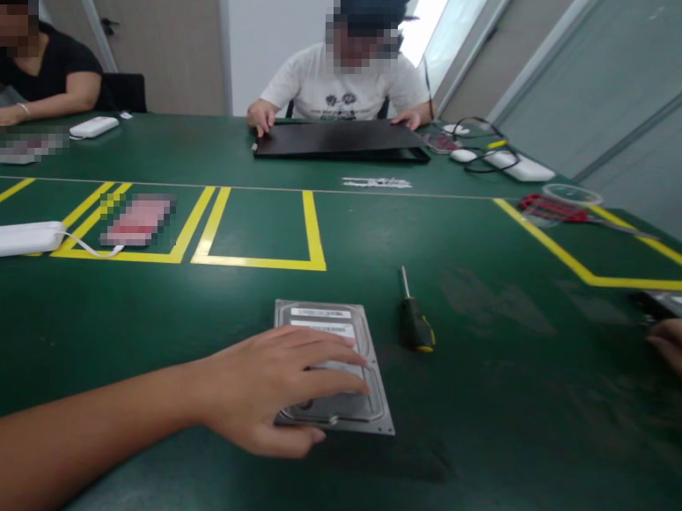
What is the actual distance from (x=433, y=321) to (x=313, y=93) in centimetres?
106.8

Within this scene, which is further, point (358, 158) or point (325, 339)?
point (358, 158)

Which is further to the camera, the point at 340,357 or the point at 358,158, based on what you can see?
the point at 358,158

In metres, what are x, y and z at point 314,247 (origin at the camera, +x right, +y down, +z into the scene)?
(-0.043, -0.018, 0.444)

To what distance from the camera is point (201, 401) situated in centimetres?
20.1

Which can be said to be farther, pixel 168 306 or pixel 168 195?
pixel 168 195

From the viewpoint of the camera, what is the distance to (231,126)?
855 millimetres

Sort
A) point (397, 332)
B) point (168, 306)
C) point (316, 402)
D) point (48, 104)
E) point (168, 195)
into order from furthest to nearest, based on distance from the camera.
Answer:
point (48, 104) → point (168, 195) → point (397, 332) → point (168, 306) → point (316, 402)

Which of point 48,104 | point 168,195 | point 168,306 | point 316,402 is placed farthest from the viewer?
point 48,104

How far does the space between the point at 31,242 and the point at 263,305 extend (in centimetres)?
36.5

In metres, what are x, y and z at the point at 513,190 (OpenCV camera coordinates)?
(0.353, -0.193, 0.722)

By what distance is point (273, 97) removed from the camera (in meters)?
0.926

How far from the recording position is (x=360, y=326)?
0.325 m

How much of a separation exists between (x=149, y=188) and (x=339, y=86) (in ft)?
2.857

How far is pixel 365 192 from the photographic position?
60.6cm

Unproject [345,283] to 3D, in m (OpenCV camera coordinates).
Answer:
(0.002, 0.050, 0.399)

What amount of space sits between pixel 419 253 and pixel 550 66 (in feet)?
10.433

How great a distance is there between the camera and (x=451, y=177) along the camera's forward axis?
0.726 m

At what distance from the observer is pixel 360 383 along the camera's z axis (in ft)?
0.840

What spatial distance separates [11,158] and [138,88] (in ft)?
3.142

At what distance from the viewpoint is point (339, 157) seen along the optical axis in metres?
0.740

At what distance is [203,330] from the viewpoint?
299 mm

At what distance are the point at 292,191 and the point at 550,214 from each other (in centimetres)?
47.2
